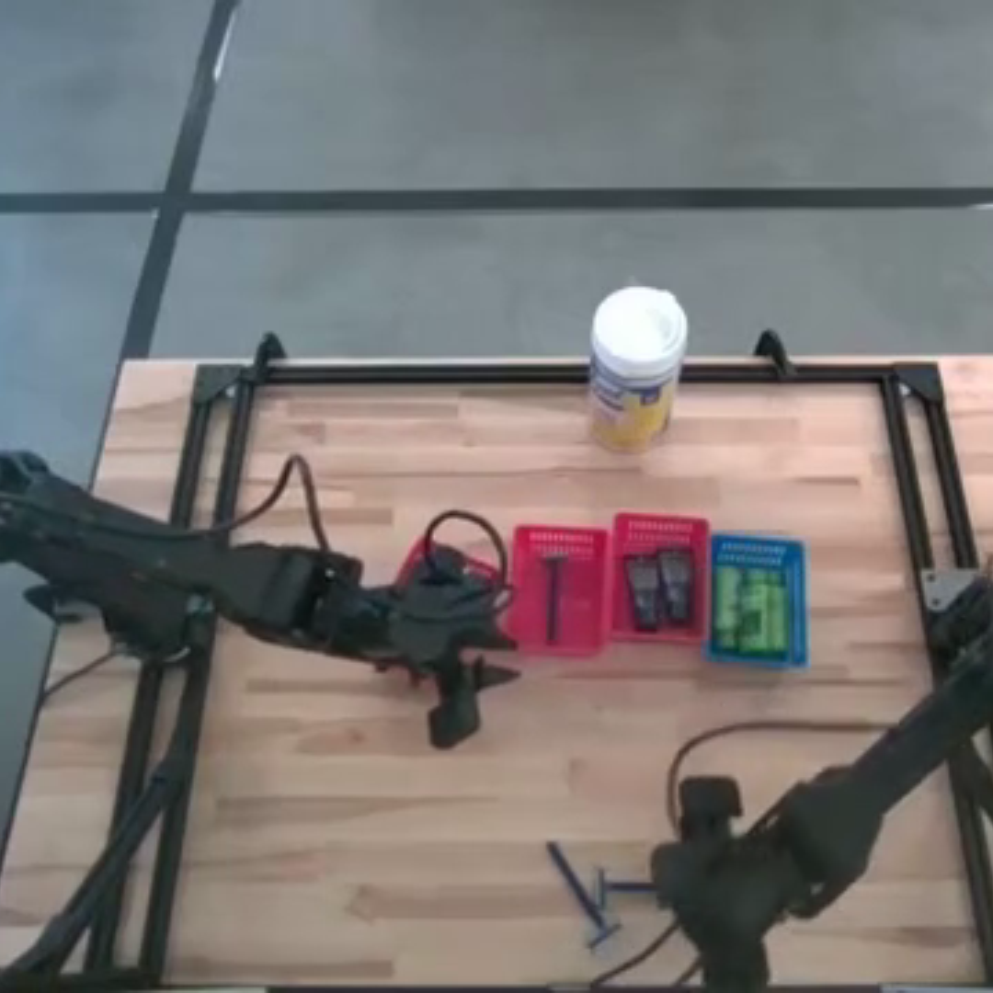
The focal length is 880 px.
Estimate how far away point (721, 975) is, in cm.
77.5
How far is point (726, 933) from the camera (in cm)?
68.5
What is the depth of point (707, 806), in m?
0.853
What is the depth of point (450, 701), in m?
0.763
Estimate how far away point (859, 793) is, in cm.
67.5
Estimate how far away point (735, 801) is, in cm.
86.7
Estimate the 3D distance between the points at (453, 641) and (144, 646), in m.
0.368
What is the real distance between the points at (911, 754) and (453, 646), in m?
0.376
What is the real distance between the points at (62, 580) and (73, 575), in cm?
1.1
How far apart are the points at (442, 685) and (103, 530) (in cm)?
30.8
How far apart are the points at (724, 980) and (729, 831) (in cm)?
14.5
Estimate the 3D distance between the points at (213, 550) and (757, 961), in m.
0.598
